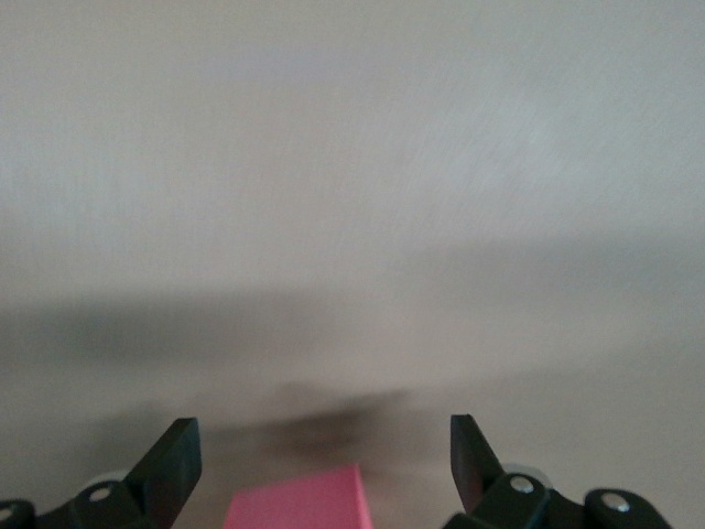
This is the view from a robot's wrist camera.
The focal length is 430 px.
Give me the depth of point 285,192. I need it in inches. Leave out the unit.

7

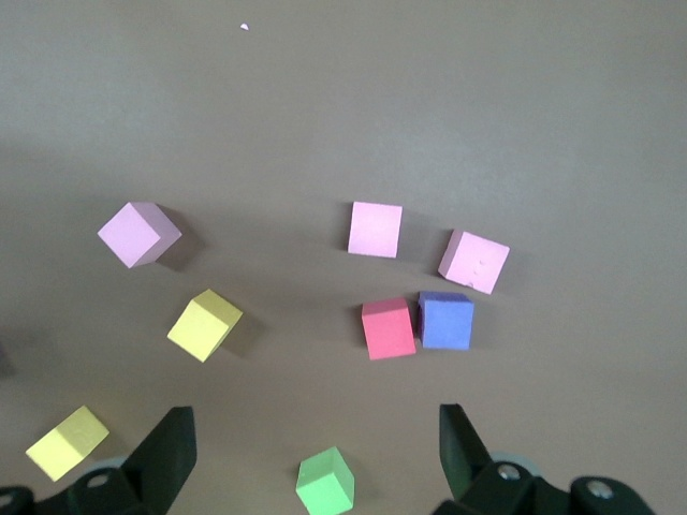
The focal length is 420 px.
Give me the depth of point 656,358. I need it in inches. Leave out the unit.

22

